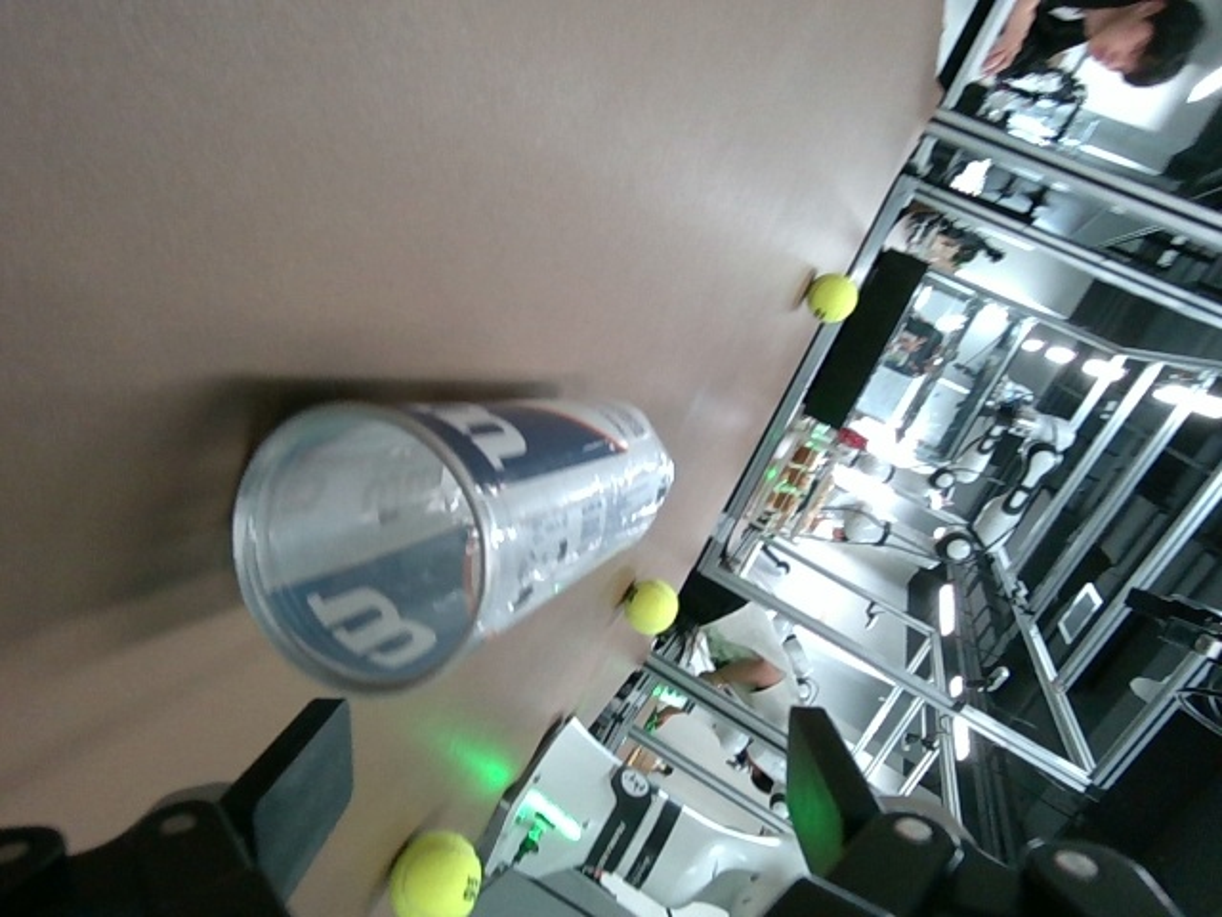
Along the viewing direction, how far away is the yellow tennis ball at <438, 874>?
It's roughly 52.8 centimetres from the lens.
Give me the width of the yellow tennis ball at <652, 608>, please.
About 6.3 centimetres.
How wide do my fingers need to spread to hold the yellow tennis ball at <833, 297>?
I'd put it at 6.6 centimetres.
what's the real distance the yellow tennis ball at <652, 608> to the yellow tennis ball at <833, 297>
The distance is about 49.0 centimetres.
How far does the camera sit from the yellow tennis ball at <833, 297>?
I'd estimate 101.1 centimetres.
